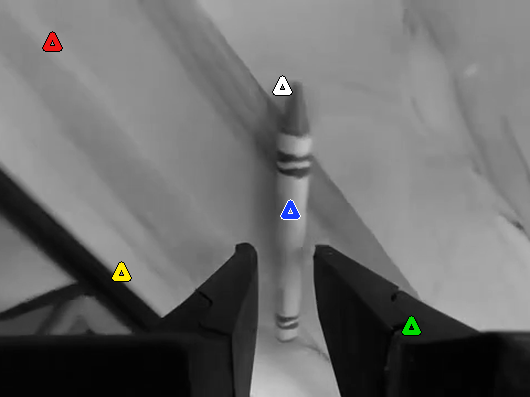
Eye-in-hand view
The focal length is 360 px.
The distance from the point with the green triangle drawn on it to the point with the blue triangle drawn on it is fifty-one millimetres.
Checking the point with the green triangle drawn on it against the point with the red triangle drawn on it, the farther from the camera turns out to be the point with the red triangle drawn on it.
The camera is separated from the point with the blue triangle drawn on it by one hundred five millimetres.
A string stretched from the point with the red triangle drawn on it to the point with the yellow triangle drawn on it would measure eighty-six millimetres.
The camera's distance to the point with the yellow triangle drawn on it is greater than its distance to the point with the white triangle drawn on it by fifty millimetres.
